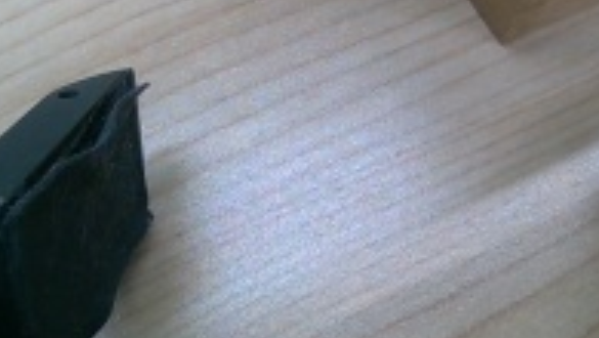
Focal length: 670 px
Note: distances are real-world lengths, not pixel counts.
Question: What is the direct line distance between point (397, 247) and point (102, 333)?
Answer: 0.045 meters

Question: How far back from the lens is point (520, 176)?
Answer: 0.106 meters

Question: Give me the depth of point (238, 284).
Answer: 0.103 meters

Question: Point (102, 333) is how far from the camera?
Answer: 0.102 meters

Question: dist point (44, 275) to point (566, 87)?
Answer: 0.085 meters

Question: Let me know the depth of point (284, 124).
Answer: 0.111 meters

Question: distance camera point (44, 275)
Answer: 0.070 meters

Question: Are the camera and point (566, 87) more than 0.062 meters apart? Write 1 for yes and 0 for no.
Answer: 1

